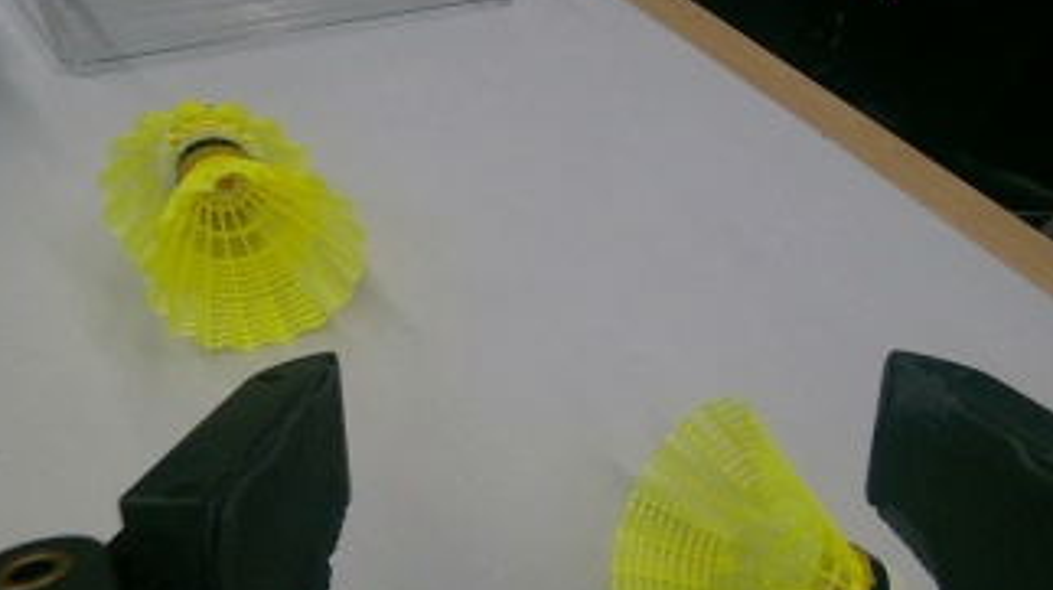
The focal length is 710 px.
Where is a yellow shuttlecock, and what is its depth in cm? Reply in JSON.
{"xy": [239, 233], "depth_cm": 24.0}
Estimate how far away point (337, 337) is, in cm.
24.0
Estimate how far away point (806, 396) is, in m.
0.269
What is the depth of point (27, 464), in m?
0.190
